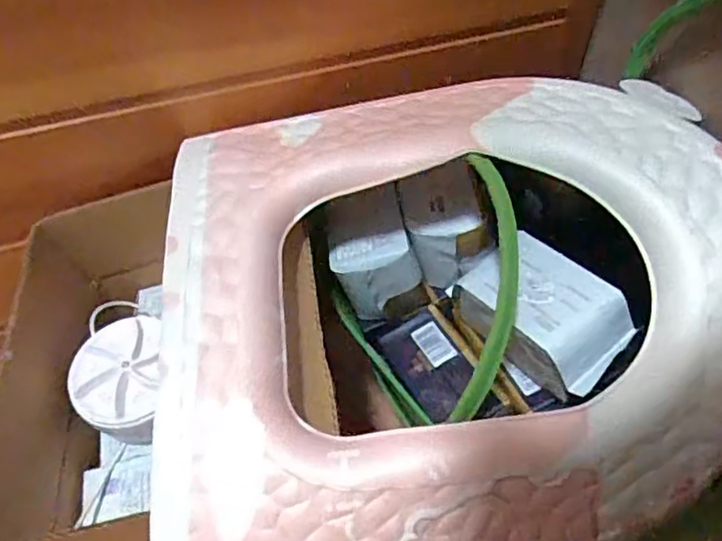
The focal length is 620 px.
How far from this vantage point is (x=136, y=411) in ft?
1.48

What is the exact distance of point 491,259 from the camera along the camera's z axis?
1.529ft

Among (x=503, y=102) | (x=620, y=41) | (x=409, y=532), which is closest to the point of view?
(x=409, y=532)

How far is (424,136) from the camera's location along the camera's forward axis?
0.42 meters

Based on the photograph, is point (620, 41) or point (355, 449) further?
point (620, 41)

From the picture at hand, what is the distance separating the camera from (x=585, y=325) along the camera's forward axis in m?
0.40

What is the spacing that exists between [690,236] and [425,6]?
0.863ft

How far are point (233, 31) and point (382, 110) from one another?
12.0cm

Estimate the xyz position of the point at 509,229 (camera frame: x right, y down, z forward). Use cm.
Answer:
(8.9, -2.4, 36.9)

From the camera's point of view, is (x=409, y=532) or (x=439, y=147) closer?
(x=409, y=532)

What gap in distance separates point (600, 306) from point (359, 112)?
21.7 centimetres

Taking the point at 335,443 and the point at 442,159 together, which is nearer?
the point at 335,443

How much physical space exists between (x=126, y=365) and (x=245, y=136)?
19.0cm

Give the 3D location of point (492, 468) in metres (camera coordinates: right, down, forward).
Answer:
(0.070, 0.105, 0.327)

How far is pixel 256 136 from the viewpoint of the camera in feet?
1.51

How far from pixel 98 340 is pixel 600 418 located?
0.36m

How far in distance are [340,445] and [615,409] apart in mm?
154

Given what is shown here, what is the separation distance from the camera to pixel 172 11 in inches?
16.53

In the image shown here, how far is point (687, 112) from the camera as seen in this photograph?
0.45 metres

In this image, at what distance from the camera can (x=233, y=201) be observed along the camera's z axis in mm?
412

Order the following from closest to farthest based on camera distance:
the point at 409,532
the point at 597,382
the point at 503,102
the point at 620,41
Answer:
the point at 409,532
the point at 597,382
the point at 503,102
the point at 620,41

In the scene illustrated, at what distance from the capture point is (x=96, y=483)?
1.542ft

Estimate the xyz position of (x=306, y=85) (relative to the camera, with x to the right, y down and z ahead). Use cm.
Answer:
(-4.3, -14.8, 49.7)
